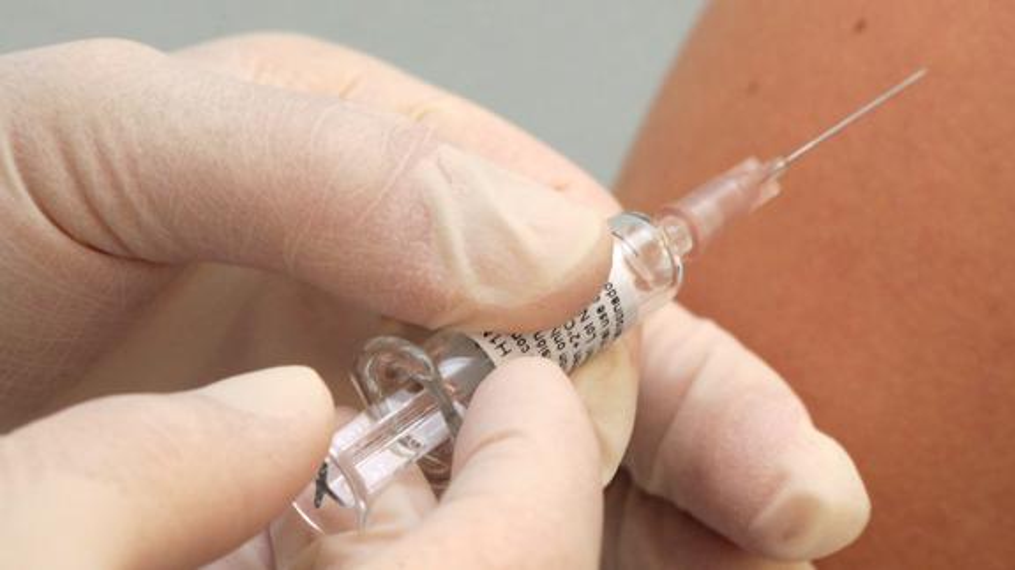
> The needle — depth? (in cm) Roughly is fine.
17
> What's the depth of the spot at pixel (36, 355) in this frame? (in cm) Roughly is fine.
16
> Looking at this photo, what's the depth of the spot at pixel (43, 156)? (in cm) Roughly is fine.
15
> Of the spot at pixel (50, 473) and the spot at pixel (544, 313), which has the smaller depth?
spot at pixel (50, 473)
